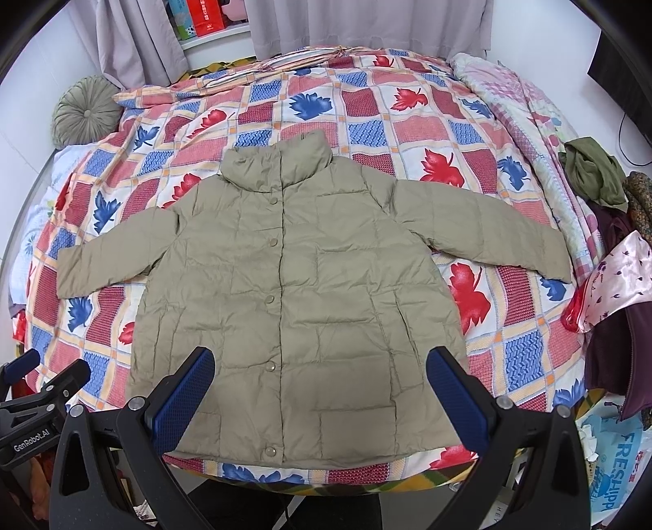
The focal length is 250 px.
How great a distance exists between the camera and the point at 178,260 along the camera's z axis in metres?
0.406

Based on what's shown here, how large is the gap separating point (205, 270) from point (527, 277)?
595 millimetres

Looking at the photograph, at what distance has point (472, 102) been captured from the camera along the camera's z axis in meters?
0.562

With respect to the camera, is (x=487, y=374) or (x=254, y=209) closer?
(x=487, y=374)

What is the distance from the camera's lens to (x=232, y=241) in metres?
0.417

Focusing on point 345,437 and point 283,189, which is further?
point 283,189

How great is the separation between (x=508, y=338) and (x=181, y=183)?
0.750m

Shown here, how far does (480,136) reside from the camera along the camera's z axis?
1.612 feet

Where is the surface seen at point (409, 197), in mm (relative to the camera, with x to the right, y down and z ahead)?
(162, -145, 415)

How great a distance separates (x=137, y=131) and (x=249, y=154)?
20.67 inches

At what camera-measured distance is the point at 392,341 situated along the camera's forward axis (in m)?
0.332

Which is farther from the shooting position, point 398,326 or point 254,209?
point 254,209

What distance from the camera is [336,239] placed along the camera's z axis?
40.5 cm

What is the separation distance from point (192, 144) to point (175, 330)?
0.486 meters

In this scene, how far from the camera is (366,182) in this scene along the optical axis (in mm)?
445

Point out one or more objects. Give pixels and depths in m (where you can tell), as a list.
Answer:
- crumpled olive garment (590,171)
- curtains (366,29)
- leaf-patterned quilt (366,130): 0.526 m

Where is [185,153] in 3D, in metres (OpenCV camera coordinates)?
(-0.349, -0.327, 0.529)

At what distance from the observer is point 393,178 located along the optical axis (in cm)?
46.0
